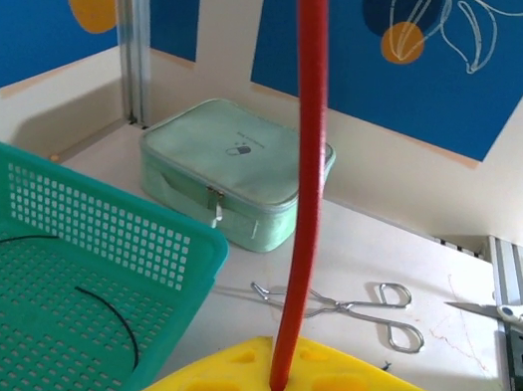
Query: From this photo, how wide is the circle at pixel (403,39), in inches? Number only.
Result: 2.4
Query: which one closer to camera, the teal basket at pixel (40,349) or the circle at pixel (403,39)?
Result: teal basket
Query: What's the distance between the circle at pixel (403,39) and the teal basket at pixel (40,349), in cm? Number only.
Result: 61.3
